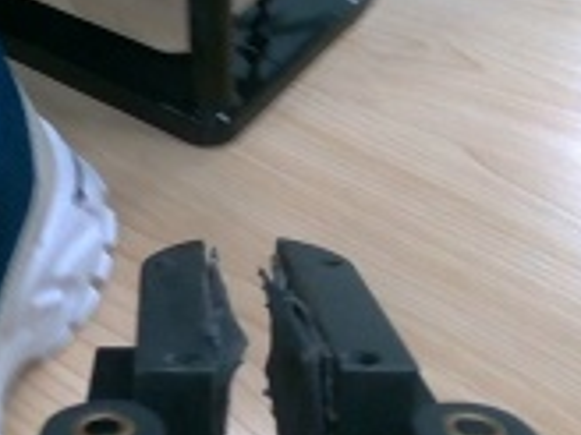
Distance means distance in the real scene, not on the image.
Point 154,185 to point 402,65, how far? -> roughly 4.8 in
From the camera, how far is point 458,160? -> roughly 11.8 in
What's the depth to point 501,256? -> roughly 10.6 in
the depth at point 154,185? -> roughly 11.1 in
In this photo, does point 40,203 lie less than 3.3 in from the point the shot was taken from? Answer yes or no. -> no
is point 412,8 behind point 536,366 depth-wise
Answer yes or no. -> yes
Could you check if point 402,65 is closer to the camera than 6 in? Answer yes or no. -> no
